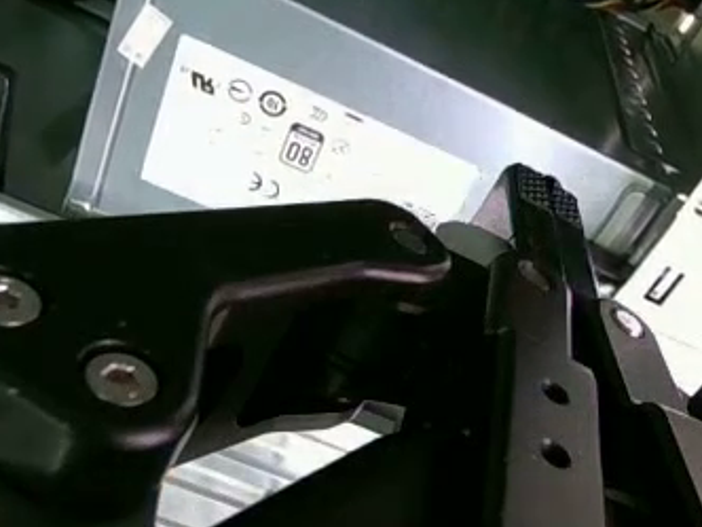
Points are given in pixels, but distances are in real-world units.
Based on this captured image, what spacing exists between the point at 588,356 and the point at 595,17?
0.721ft

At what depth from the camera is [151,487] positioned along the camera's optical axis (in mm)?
77

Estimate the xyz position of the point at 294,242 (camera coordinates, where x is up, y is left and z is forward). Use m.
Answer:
(0.003, 0.006, 0.104)

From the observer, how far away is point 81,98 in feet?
1.035

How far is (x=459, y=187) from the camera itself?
0.695ft

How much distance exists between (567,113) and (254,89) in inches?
3.09

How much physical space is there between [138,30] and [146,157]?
3.3cm

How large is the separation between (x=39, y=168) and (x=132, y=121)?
0.054 metres

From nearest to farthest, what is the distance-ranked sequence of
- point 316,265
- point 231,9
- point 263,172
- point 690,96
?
point 316,265 → point 231,9 → point 263,172 → point 690,96

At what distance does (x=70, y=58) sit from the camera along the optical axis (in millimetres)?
335

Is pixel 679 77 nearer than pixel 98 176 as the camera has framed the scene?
No

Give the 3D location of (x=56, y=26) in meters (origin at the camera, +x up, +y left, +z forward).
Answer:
(0.093, 0.114, 0.349)

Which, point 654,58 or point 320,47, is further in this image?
point 654,58

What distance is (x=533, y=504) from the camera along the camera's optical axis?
74mm

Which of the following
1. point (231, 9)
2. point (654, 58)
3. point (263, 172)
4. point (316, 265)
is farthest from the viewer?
point (654, 58)

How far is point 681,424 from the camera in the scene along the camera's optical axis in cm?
9.5

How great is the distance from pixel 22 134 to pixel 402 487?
0.749ft

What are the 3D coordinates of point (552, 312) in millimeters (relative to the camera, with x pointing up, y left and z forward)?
(-7, -28, 112)

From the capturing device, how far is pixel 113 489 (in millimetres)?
73

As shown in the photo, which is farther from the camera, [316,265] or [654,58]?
[654,58]

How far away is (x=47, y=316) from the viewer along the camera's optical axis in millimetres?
79

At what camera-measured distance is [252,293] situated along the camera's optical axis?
0.094 m

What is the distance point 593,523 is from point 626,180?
143mm
